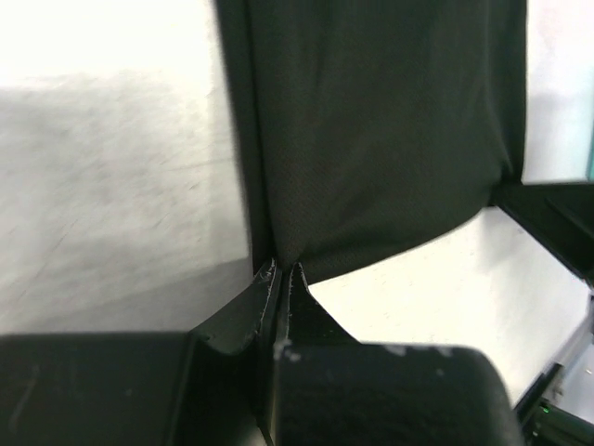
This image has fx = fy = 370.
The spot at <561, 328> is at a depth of 48.3 cm.
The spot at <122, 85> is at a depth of 10.6 cm.
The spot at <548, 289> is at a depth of 41.5 cm.
